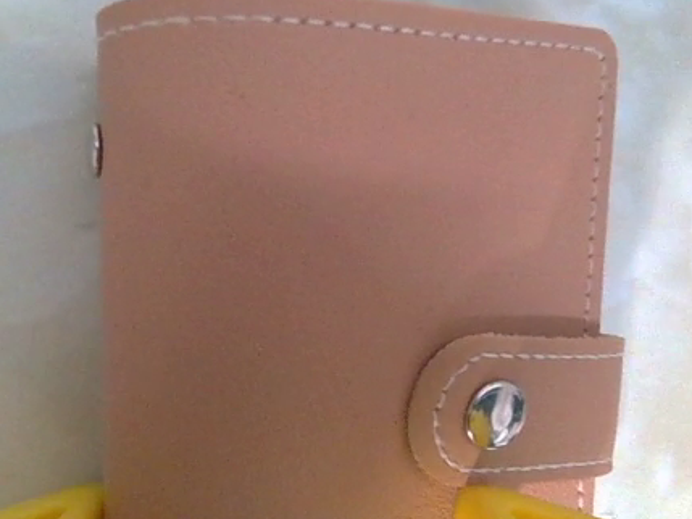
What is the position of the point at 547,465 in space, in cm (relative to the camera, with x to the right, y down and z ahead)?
(2.7, 2.8, 8.8)

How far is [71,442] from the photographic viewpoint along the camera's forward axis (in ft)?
0.288

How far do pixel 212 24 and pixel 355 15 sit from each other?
17 mm

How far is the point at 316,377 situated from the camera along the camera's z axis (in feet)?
0.253

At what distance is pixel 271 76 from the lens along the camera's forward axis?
7.3cm

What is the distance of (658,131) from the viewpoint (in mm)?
127

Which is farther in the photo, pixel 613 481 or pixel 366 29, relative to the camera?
pixel 613 481

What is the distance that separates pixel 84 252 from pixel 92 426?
0.026 meters

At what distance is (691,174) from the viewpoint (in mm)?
131

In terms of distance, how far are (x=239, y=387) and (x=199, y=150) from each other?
28 millimetres

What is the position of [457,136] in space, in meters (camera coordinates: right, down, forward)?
(0.014, -0.015, 0.081)

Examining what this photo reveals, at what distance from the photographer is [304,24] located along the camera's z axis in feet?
0.242

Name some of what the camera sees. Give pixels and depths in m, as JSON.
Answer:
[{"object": "card holder", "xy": [326, 263], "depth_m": 0.077}]

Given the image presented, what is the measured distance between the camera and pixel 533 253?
0.284 ft

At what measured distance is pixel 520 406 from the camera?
85 mm

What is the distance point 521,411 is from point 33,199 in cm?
7.2

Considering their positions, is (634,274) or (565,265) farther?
(634,274)

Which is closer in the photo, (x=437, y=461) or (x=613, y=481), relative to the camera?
(x=437, y=461)
